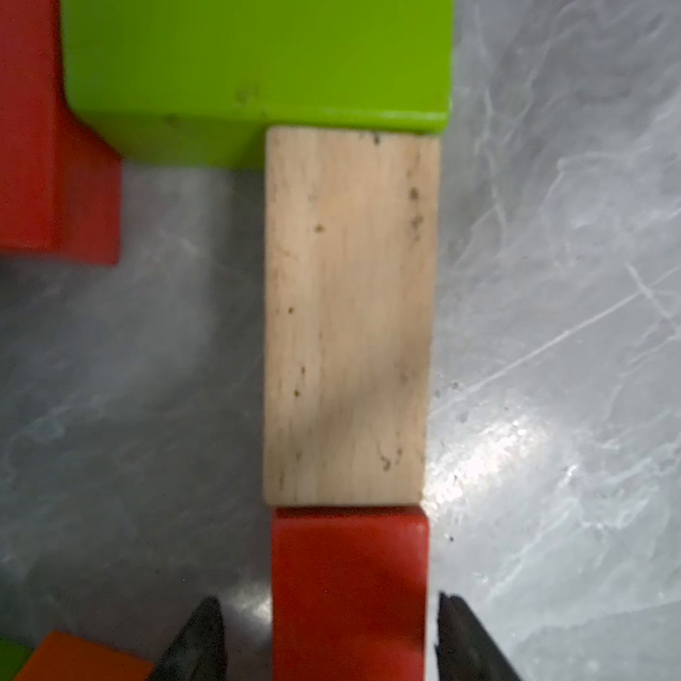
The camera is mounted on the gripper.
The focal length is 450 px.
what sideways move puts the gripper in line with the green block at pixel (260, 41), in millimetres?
Left: 13 millimetres.
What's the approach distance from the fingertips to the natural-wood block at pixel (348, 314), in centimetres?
1.0 centimetres.
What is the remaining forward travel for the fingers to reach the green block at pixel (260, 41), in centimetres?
2.2 centimetres.
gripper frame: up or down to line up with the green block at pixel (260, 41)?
Up.
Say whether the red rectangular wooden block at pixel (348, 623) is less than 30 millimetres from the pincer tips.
Yes.
